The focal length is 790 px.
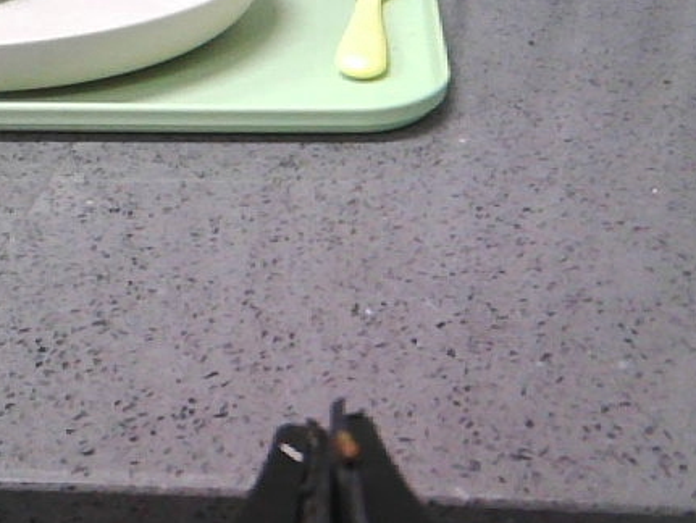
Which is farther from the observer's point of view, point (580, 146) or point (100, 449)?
point (580, 146)

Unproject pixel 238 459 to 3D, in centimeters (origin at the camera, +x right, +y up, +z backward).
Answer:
(-2.5, -4.4, -17.7)

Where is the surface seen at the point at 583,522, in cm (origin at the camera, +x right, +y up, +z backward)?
(4.9, -5.4, -16.9)

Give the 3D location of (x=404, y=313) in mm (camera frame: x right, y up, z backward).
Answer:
(15, -14, -217)

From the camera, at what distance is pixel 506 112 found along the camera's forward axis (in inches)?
12.56

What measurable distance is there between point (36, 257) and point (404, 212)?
0.12 meters

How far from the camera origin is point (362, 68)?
0.34 metres

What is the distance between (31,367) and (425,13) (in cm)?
28.2

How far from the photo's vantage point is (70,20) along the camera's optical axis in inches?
16.12

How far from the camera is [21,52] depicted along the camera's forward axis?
0.979 feet

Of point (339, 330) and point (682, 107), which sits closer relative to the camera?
point (339, 330)

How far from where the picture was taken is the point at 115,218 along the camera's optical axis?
259 mm

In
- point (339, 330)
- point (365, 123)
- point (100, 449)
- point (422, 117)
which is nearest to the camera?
point (100, 449)

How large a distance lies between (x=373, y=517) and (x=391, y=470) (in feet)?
0.04

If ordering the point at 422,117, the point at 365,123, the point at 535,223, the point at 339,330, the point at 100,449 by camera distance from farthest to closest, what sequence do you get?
the point at 422,117 > the point at 365,123 > the point at 535,223 > the point at 339,330 > the point at 100,449

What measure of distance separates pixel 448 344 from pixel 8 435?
109 millimetres

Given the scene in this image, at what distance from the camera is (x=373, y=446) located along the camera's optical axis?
10.3 centimetres

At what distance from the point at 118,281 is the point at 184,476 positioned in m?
0.08

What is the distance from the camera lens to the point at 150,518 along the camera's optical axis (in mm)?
174

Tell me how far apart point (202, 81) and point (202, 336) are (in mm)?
169

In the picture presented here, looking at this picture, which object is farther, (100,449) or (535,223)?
(535,223)

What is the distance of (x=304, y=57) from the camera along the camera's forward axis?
366mm

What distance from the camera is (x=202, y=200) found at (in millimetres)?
268
